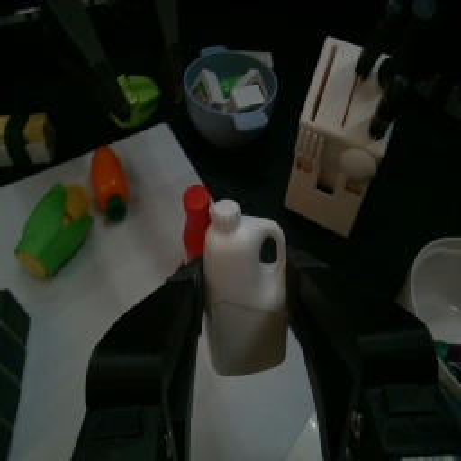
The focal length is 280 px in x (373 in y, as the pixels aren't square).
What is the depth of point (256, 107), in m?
0.332
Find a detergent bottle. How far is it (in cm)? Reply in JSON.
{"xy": [244, 289], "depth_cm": 12.2}
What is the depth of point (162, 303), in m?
0.095
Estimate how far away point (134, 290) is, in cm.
25.8
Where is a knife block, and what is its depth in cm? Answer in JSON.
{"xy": [343, 112], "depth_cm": 23.1}
